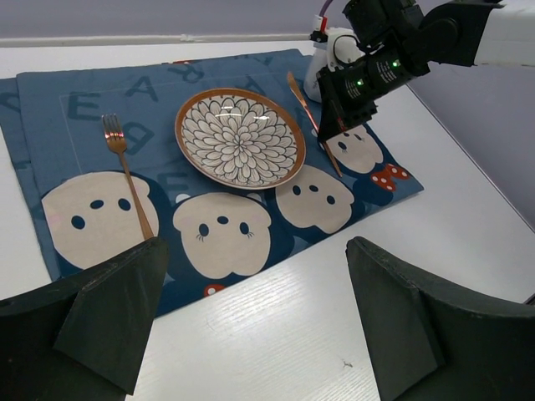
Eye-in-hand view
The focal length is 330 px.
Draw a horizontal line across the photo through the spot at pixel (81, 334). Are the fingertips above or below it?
Above
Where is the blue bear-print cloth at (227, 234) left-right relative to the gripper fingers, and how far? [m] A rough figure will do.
Left 0.05 m
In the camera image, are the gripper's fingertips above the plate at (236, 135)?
No
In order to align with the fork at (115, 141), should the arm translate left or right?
Left
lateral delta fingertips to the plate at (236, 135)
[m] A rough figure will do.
Left 0.05 m
